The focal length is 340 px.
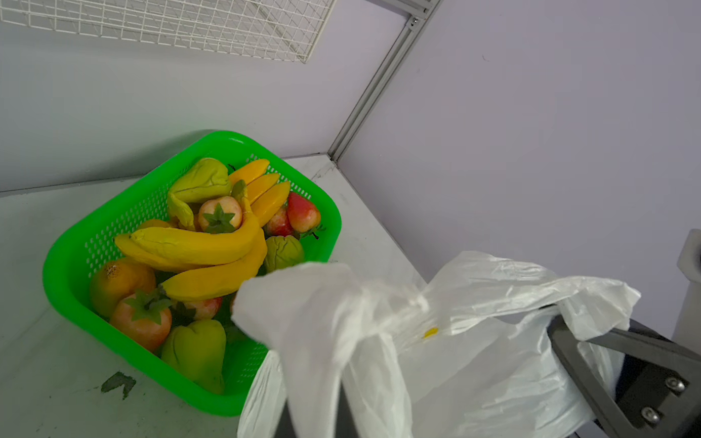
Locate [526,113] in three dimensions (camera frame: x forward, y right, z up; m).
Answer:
(0.659, 0.325, 0.188)

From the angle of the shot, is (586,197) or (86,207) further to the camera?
(586,197)

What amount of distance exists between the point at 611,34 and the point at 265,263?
0.646 m

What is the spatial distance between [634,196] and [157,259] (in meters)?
0.720

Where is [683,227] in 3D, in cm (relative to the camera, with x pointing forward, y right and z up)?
(57.6, 50.4, -0.7)

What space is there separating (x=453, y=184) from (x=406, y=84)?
241 millimetres

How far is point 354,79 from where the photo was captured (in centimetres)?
76.2

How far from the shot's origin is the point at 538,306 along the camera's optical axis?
21.6 centimetres

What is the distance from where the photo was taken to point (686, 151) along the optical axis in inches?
21.77

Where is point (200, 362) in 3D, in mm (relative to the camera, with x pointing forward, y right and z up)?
(368, -162, -143)

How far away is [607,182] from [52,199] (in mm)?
861

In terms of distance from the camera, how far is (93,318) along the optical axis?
30.4cm

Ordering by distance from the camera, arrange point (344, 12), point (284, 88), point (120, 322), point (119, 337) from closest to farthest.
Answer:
point (119, 337) < point (120, 322) < point (344, 12) < point (284, 88)

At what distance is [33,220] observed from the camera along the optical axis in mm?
407

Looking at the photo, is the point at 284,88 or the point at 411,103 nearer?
the point at 284,88

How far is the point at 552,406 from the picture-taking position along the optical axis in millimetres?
224

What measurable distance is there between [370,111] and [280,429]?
837mm

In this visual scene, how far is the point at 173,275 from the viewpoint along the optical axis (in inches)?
15.92

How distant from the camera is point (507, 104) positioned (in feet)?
2.212

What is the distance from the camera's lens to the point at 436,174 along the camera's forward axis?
0.788m

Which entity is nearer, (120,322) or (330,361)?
(330,361)

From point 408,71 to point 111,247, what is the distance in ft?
2.189

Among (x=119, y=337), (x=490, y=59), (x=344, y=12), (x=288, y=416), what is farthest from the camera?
(x=490, y=59)
